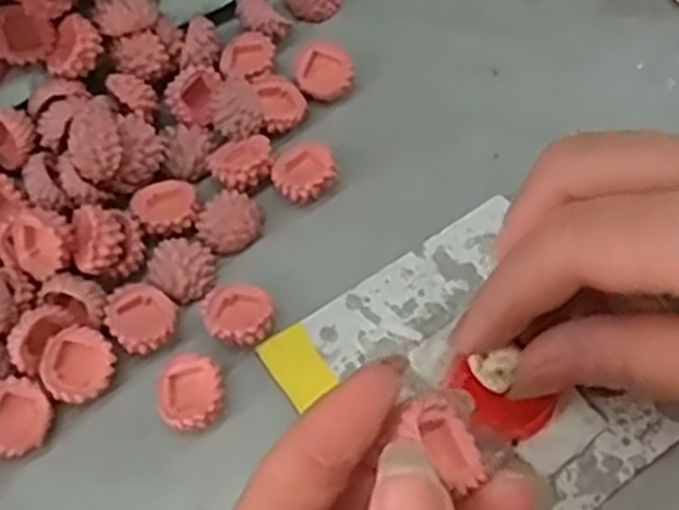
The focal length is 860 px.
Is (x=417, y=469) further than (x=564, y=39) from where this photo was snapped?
No

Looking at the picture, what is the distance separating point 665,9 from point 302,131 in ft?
0.464

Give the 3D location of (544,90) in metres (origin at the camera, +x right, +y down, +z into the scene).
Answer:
(0.072, -0.057, 0.296)

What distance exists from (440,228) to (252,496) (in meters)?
0.116

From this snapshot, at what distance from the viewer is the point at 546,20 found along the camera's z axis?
30.7 centimetres

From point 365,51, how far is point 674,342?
14.9 centimetres

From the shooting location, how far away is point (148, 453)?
0.796 ft

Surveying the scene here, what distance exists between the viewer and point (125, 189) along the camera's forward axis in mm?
267

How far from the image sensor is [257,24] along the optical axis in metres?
0.291

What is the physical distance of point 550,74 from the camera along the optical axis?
0.298 m

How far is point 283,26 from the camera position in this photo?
11.54 inches

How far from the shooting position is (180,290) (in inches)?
10.04

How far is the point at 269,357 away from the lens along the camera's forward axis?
9.83 inches

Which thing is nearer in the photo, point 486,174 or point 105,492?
point 105,492

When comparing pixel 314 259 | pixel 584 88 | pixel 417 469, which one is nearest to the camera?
pixel 417 469

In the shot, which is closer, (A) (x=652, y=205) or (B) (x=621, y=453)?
(A) (x=652, y=205)

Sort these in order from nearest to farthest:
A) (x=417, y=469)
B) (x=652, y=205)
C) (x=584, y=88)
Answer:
1. (x=417, y=469)
2. (x=652, y=205)
3. (x=584, y=88)

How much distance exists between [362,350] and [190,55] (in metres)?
0.114

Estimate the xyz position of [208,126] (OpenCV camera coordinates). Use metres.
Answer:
(-0.043, -0.042, 0.280)

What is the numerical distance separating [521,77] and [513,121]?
1.9 centimetres

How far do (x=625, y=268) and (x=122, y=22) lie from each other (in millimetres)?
174

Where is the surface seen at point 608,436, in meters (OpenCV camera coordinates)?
(0.075, 0.051, 0.240)

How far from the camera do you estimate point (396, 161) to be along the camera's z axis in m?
0.282
